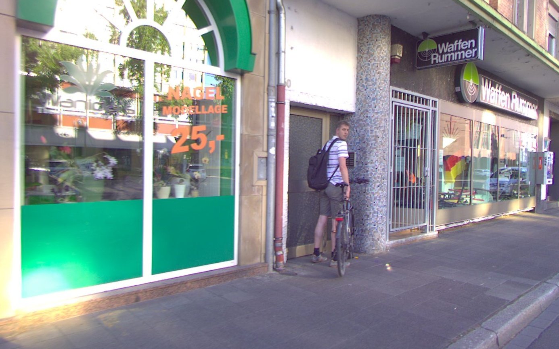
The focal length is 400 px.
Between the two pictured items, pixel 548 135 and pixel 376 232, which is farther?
pixel 548 135

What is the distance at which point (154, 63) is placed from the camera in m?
4.13

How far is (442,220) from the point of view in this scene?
26.9 ft

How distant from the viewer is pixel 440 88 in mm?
7912

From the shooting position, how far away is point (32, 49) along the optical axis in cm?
350

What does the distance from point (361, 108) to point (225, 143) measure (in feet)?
8.24

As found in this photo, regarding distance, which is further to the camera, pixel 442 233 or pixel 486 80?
pixel 486 80

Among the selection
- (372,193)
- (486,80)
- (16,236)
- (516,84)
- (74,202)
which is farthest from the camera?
(516,84)

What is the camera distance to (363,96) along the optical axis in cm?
643

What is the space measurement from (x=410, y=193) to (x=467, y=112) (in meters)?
2.16

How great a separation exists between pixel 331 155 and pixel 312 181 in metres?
0.46

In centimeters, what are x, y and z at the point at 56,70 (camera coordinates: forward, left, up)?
(899, 503, 227)

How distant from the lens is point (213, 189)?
516cm

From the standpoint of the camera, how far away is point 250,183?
4.95 meters

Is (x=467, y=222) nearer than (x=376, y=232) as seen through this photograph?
No

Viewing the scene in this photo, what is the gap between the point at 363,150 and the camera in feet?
21.1

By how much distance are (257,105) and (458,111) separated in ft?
17.8

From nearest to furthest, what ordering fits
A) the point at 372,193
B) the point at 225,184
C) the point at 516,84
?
the point at 225,184 < the point at 372,193 < the point at 516,84

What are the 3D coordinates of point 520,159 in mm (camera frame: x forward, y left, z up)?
(13402, -8023, 479)

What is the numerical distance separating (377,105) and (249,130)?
245 cm

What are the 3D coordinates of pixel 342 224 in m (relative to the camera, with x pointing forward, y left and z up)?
(5.35, -0.84, -0.64)

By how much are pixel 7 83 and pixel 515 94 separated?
1126 cm

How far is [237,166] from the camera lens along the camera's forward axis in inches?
193
